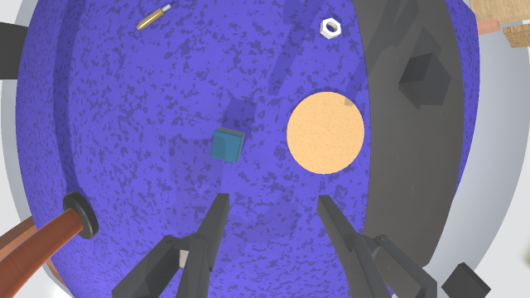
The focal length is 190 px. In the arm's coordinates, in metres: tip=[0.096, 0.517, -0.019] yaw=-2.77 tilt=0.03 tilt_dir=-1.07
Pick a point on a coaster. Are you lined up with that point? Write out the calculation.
Coaster: pixel (325, 132)
Where the gripper would land: (270, 170)
Offset right in the image ≈ 0.053 m
Offset up in the image ≈ 0.043 m
Image right, in the arm's axes = (cos(yaw), sin(yaw)) = (cos(-2.77), sin(-2.77)) = (-0.932, -0.363)
Image up, in the arm's axes = (-sin(yaw), cos(yaw)) = (0.363, -0.932)
Move = offset right · image right + offset up · image up = 0.053 · (-0.932, -0.363) + 0.043 · (0.363, -0.932) = (-0.034, -0.059) m
Target = tip + move = (0.096, 0.517) + (-0.034, -0.059) = (0.062, 0.458) m
Length of the move = √((-0.034)² + (-0.059)²) = 0.068 m
Lined up (within 0.02 m)? 0.068 ≥ 0.02, so no
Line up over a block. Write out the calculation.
Block: pixel (227, 144)
Where the gripper would land: (270, 170)
Offset right in the image ≈ -0.040 m
Offset up in the image ≈ 0.032 m
Image right, in the arm's axes = (cos(yaw), sin(yaw)) = (cos(-2.77), sin(-2.77)) = (-0.932, -0.363)
Image up, in the arm's axes = (-sin(yaw), cos(yaw)) = (0.363, -0.932)
Move = offset right · image right + offset up · image up = -0.040 · (-0.932, -0.363) + 0.032 · (0.363, -0.932) = (0.049, -0.015) m
Target = tip + move = (0.096, 0.517) + (0.049, -0.015) = (0.145, 0.502) m
Length of the move = √(0.049² + (-0.015)²) = 0.051 m
Lined up to begin with (within 0.02 m)? 0.051 ≥ 0.02, so no
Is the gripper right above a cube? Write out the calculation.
Cube: pixel (426, 79)
Where the gripper would land: (270, 170)
Offset right in the image ≈ 0.154 m
Offset up in the image ≈ 0.111 m
Image right, in the arm's axes = (cos(yaw), sin(yaw)) = (cos(-2.77), sin(-2.77)) = (-0.932, -0.363)
Image up, in the arm's axes = (-sin(yaw), cos(yaw)) = (0.363, -0.932)
Move = offset right · image right + offset up · image up = 0.154 · (-0.932, -0.363) + 0.111 · (0.363, -0.932) = (-0.103, -0.159) m
Target = tip + move = (0.096, 0.517) + (-0.103, -0.159) = (-0.007, 0.358) m
Length of the move = √((-0.103)² + (-0.159)²) = 0.189 m
Lined up (within 0.02 m)? 0.189 ≥ 0.02, so no
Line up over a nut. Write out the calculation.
Nut: pixel (331, 24)
Where the gripper would land: (270, 170)
Offset right in the image ≈ 0.058 m
Offset up in the image ≈ 0.160 m
Image right, in the arm's axes = (cos(yaw), sin(yaw)) = (cos(-2.77), sin(-2.77)) = (-0.932, -0.363)
Image up, in the arm's axes = (-sin(yaw), cos(yaw)) = (0.363, -0.932)
Move = offset right · image right + offset up · image up = 0.058 · (-0.932, -0.363) + 0.160 · (0.363, -0.932) = (0.004, -0.170) m
Target = tip + move = (0.096, 0.517) + (0.004, -0.170) = (0.100, 0.347) m
Length of the move = √(0.004² + (-0.170)²) = 0.170 m
Lined up to begin with (within 0.02 m)? 0.170 ≥ 0.02, so no
